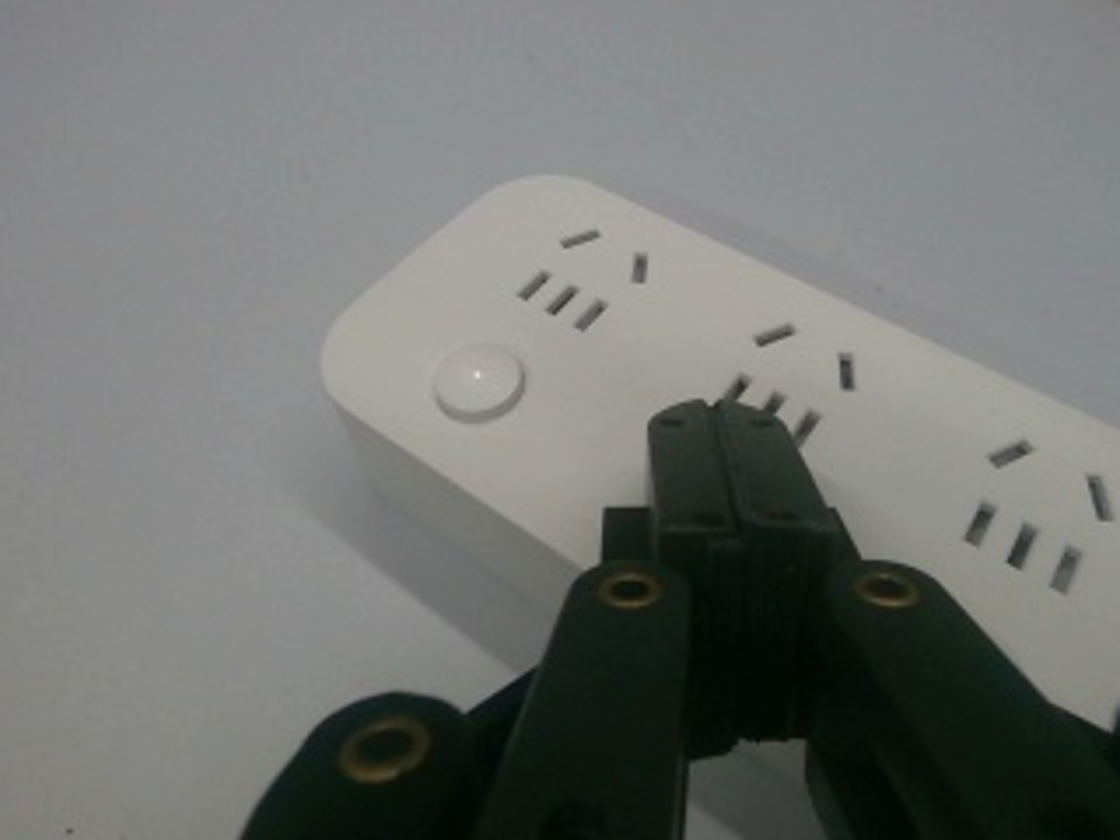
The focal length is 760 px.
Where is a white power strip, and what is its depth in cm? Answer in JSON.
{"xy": [568, 316], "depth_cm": 13.5}
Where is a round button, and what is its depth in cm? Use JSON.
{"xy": [481, 376], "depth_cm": 12.6}
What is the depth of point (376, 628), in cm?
13.6
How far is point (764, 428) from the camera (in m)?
0.096
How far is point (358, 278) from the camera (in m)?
0.184
